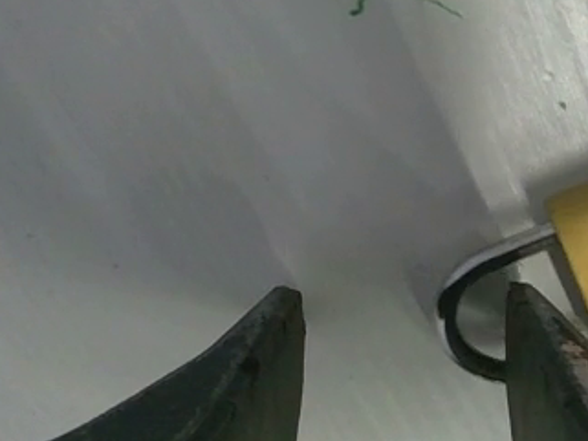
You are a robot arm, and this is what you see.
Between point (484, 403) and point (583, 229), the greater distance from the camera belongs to point (484, 403).
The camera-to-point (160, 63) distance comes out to 14 centimeters.
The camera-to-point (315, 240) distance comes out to 15 centimeters.
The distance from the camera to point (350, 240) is 15 centimeters.
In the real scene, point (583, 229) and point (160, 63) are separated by 8 centimeters, point to point.
